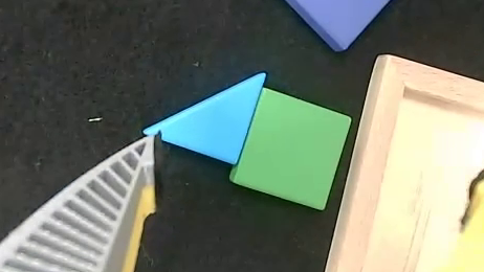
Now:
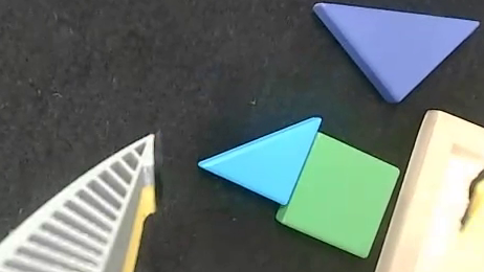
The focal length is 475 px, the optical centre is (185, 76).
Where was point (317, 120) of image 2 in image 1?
[262, 76]
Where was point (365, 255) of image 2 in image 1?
[322, 207]
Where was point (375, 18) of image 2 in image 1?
out of view
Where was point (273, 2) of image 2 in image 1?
out of view
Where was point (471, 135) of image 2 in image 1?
[424, 77]
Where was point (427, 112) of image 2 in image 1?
[378, 57]
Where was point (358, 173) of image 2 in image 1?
[308, 125]
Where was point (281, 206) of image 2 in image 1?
[232, 166]
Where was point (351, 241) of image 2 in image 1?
[307, 194]
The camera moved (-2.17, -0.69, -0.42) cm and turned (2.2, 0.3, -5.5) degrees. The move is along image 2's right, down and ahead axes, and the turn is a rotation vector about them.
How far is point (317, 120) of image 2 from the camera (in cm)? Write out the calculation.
In image 1: (262, 76)
Lens distortion: small
With the camera's turn undone = (262, 76) rotated by (-2.2, -0.3, 5.5) degrees = (258, 101)
Shift in x = 258 - 317 = -59 px
Pixels from centre = 258 - 185 = 73 px
Depth = (focal length * move right - pixels from centre * move ahead) / shift = (475 * (-2.17) - 73 * (-0.42)) / (-59) = (-1030.75 - (-30.66)) / (-59) = -1000.09 / (-59) = 17.0 cm
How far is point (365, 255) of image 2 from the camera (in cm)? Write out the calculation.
In image 1: (322, 207)
Lens distortion: small
With the camera's turn undone = (322, 207) rotated by (-2.2, -0.3, 5.5) degrees = (307, 239)
Shift in x = 307 - 365 = -58 px
Pixels from centre = 307 - 185 = 122 px
Depth = (focal length * move right - pixels from centre * move ahead) / shift = (475 * (-2.17) - 122 * (-0.42)) / (-58) = (-1030.75 - (-51.24)) / (-58) = -979.51 / (-58) = 16.9 cm
